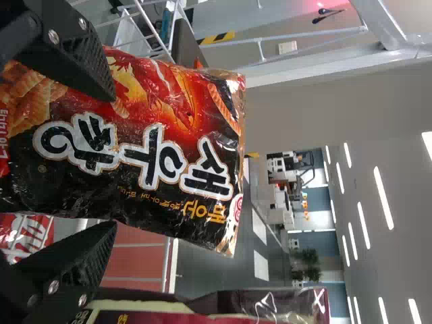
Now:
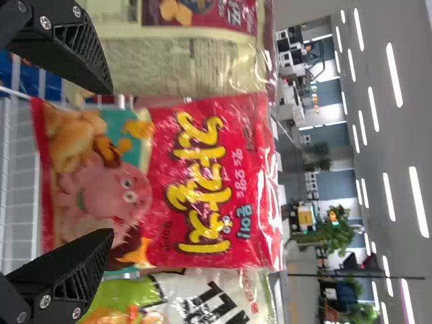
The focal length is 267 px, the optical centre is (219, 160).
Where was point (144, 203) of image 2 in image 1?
out of view
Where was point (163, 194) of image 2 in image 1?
out of view
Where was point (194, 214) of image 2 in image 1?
out of view
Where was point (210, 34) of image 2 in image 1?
out of view
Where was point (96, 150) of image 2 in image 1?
out of view
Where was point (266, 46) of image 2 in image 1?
out of view
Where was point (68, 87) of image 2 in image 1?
out of view
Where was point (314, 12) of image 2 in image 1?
[311, 139]
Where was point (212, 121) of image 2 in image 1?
out of view
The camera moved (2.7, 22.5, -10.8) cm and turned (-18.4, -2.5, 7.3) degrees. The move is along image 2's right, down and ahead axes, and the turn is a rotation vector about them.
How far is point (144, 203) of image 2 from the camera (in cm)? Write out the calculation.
Same point in image 1: out of view, so can't triangulate
Depth ≈ 21.8 cm
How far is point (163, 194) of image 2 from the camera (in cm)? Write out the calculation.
Same point in image 1: out of view, so can't triangulate
Depth ≈ 22.1 cm
